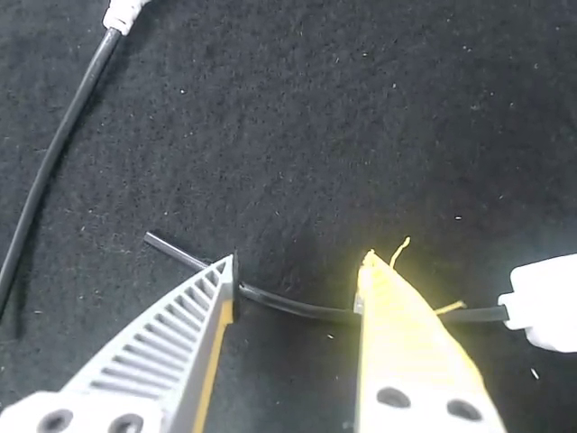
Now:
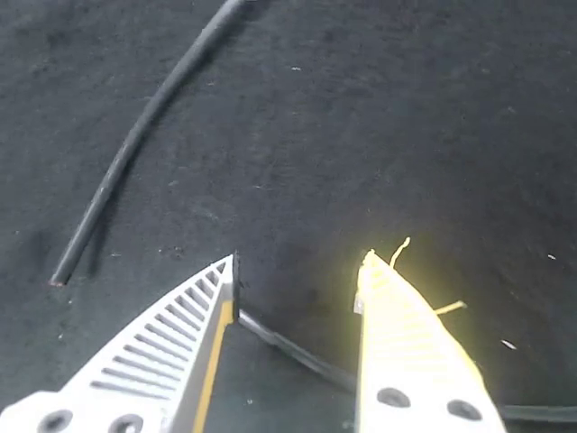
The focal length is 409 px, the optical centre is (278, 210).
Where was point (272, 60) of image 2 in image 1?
[160, 88]
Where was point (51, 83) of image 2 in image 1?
out of view
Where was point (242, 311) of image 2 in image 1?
hidden
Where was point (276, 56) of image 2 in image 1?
[163, 83]
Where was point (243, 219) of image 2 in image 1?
[160, 249]
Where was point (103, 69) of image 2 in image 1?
out of view
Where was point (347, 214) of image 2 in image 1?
[260, 220]
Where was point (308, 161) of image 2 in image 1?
[213, 177]
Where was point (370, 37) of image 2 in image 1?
[250, 46]
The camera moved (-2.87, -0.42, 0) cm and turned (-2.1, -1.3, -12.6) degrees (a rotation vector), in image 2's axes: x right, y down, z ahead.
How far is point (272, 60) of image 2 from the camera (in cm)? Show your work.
In image 1: (160, 88)
Lens distortion: small
Without the rotation = (160, 88) rotated by (2.1, 1.3, 12.6) degrees = (200, 50)
Disparity in x = 200 - 272 = -72 px
Pixels from centre = 200 - 278 = -78 px
Depth = (focal length * move right - pixels from centre * move ahead) / disparity = (409 * (-2.87) - (-78) * 0) / (-72) = (-1173.83 - 0) / (-72) = -1173.83 / (-72) = 16.3 cm
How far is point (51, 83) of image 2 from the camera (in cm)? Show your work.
In image 1: out of view, so can't triangulate
Estimated depth: about 16.5 cm
